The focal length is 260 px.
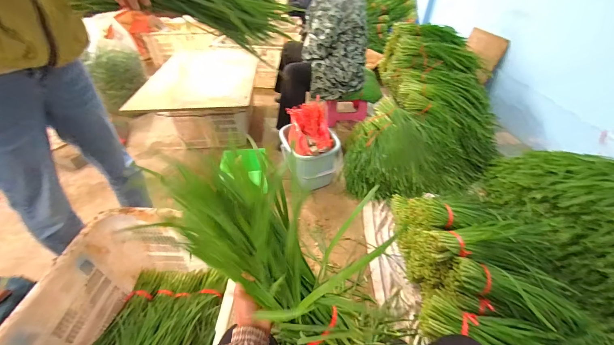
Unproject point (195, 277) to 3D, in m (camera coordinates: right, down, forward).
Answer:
(-0.388, 0.368, 0.919)

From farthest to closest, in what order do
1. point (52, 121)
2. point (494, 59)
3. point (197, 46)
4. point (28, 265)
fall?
point (197, 46) → point (494, 59) → point (28, 265) → point (52, 121)

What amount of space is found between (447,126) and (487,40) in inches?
39.13

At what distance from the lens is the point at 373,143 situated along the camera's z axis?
134.8 cm

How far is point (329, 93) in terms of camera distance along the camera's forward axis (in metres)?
1.496

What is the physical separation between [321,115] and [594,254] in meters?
1.096

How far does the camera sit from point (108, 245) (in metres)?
0.798

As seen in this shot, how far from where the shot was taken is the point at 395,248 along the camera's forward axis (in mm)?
1096

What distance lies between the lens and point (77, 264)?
70.6 cm

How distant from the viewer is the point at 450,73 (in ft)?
4.590

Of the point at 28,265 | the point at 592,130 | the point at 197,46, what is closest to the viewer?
the point at 28,265

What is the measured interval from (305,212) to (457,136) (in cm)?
87.7

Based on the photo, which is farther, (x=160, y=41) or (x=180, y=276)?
(x=160, y=41)

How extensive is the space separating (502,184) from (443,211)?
0.565 meters

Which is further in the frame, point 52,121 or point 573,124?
point 573,124

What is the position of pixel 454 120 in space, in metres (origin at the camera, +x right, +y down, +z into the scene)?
(0.748, -0.266, 1.336)

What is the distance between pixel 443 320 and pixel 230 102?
1.157 metres

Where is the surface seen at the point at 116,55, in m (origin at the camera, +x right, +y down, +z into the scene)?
(-1.264, -0.777, 1.753)

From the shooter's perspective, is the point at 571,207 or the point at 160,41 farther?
the point at 160,41

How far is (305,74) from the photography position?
1431 millimetres

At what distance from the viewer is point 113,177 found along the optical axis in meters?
0.860

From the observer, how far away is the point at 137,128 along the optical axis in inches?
71.49

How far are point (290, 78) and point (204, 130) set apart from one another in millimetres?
590
